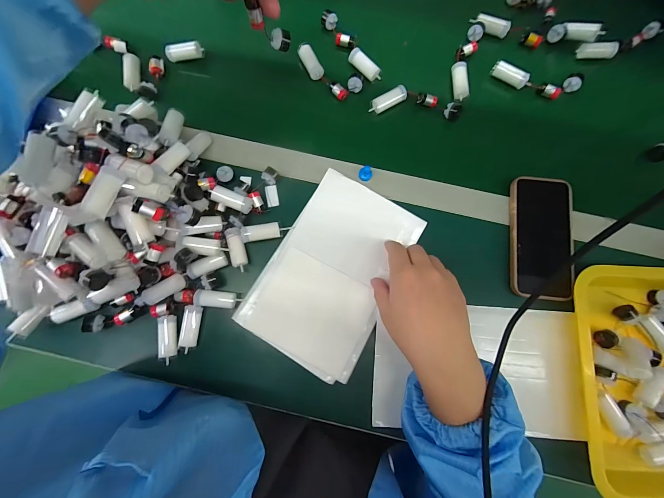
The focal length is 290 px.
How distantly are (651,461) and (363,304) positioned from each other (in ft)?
1.191

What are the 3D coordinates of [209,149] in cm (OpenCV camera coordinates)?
(-17.3, -14.0, 40.3)

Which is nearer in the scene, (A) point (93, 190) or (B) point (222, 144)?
(A) point (93, 190)

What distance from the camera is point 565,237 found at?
0.386 m

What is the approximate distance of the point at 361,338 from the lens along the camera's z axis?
1.182ft

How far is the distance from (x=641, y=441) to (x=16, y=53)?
68.6 centimetres

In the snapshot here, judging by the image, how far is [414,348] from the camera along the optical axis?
26.6cm

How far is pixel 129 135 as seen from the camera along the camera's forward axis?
30.2cm

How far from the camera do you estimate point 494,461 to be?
0.244 meters

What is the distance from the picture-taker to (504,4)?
468 millimetres

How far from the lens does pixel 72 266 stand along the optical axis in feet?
1.019

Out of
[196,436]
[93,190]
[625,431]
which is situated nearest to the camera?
[196,436]

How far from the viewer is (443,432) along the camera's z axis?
261 mm

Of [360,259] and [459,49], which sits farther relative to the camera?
[459,49]

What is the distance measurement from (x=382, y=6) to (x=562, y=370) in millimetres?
642

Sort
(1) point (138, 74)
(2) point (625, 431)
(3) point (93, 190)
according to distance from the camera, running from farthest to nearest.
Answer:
(1) point (138, 74) > (2) point (625, 431) > (3) point (93, 190)

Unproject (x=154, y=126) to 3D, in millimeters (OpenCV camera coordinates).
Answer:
(-210, -145, 339)

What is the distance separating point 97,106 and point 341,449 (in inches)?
19.09

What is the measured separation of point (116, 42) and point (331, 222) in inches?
16.45

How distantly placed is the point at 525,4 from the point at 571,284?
449 millimetres

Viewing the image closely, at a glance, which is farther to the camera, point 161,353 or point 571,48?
point 571,48

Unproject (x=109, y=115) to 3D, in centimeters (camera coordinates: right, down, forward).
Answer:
(-27.5, -16.5, 35.3)

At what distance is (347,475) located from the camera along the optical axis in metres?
0.278
